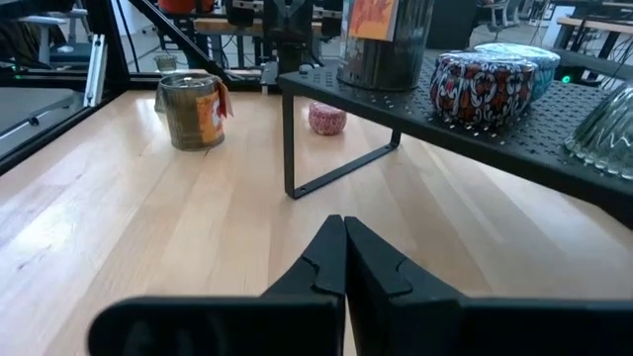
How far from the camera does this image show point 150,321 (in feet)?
0.110

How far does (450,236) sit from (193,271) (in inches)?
9.84

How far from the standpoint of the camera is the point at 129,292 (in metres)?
0.252

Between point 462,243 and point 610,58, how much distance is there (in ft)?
13.466

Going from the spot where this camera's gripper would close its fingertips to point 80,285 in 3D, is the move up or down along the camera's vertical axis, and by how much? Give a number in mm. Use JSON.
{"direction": "down", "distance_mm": 69}

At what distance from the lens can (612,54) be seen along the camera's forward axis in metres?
3.105

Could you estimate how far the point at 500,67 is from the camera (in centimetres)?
19.2

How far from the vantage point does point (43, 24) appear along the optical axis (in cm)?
186.7

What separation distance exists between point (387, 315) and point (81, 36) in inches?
127.32

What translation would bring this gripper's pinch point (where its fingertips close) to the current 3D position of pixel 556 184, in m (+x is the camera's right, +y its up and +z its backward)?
(0.117, 0.015, -0.059)

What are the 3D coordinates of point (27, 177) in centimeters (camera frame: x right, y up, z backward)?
(-34.7, -0.1, -38.2)

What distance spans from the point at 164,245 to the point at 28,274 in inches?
4.09

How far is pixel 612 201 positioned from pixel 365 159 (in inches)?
12.22

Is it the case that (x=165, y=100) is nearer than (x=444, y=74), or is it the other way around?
(x=444, y=74)

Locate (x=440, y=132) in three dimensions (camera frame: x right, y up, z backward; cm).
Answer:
(8.2, 2.9, -20.9)

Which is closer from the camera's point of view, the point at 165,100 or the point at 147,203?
the point at 147,203

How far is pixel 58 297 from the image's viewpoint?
24.5 cm

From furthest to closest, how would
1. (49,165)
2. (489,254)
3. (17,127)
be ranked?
(17,127), (49,165), (489,254)

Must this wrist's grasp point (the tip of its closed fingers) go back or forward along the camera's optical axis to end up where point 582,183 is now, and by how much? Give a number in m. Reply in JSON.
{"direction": "forward", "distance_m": 0.051}

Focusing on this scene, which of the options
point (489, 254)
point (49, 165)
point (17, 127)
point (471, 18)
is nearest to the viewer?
point (489, 254)

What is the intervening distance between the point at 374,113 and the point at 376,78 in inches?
1.79

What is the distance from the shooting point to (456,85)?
20.5cm

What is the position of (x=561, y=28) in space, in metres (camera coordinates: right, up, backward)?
(2.593, 1.570, -3.350)

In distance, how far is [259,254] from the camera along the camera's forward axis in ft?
0.964

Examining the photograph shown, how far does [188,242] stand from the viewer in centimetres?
30.2

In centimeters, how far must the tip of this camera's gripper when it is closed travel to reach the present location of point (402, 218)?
25.9

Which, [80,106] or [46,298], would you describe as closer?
[46,298]
